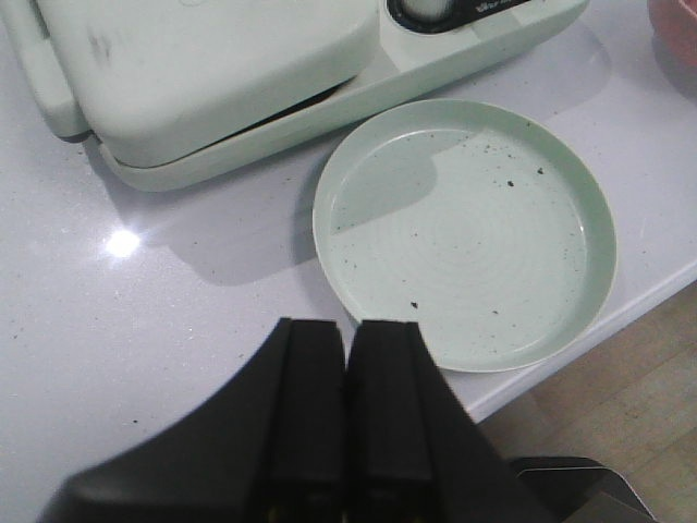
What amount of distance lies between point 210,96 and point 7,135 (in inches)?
7.29

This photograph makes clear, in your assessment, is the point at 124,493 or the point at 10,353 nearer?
the point at 124,493

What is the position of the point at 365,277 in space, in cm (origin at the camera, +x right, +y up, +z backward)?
(1.0, -2.3, -32.9)

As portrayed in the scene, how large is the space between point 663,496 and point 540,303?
901mm

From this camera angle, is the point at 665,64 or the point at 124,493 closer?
the point at 124,493

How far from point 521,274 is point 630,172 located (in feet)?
0.389

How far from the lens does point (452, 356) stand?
0.309m

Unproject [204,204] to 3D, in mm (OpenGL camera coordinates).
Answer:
(-94, 23, -348)

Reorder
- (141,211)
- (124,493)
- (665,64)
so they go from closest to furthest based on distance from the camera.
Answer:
(124,493), (141,211), (665,64)

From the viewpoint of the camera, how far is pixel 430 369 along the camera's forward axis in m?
0.096

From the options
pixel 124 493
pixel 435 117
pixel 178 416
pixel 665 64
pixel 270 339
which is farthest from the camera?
pixel 665 64

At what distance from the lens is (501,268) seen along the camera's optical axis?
0.338m

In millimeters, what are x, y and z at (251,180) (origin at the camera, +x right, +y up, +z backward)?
(-65, 39, -357)

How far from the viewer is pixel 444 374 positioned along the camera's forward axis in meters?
0.314

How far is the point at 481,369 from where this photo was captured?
0.297 meters

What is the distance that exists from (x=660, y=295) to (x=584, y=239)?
2.25 inches

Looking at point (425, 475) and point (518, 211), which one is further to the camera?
point (518, 211)

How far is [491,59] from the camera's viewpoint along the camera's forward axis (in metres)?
0.364

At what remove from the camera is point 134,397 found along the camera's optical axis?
29.5 centimetres

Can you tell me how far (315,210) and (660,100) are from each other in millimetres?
282

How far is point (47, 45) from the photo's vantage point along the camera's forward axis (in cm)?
28.4

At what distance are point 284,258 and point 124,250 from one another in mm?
98

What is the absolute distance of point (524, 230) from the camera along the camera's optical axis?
35.0cm
